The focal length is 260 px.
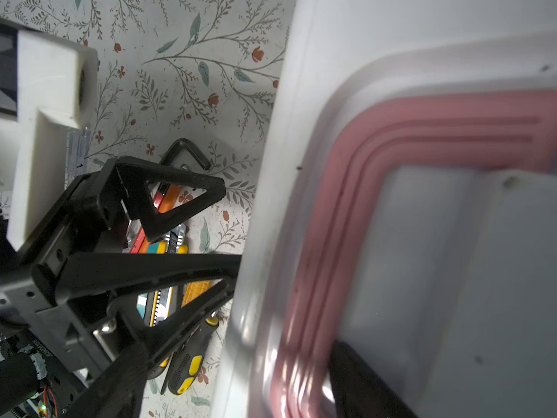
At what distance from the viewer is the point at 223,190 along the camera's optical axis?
20.1 centimetres

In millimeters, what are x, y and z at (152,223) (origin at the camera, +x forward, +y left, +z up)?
(197, 104, -11)

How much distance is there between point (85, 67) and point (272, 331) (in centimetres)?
12.8

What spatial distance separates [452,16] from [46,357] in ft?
1.719

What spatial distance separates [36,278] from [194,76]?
0.209 m

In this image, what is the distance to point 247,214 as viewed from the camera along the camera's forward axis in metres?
0.231

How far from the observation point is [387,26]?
0.260 ft

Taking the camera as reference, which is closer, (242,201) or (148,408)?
(242,201)

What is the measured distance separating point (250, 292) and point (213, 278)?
0.024 m

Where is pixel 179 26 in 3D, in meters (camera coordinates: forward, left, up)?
(0.241, 0.098, 0.168)

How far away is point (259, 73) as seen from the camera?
0.725 ft

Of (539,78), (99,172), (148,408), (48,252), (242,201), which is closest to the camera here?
(539,78)

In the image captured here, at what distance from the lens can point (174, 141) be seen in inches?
9.48

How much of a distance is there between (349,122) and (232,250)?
7.06 inches

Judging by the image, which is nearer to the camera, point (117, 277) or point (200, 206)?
point (117, 277)

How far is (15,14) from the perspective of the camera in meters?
0.320

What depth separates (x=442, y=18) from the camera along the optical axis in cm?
7.6

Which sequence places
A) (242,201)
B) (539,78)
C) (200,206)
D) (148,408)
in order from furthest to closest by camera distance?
(148,408)
(242,201)
(200,206)
(539,78)

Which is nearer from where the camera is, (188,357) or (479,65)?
(479,65)

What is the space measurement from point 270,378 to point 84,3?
0.413 meters

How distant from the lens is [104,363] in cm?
9.7

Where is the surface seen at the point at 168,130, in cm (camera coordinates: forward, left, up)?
(25.2, 11.4, 7.6)

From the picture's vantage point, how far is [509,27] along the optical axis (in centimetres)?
7.3
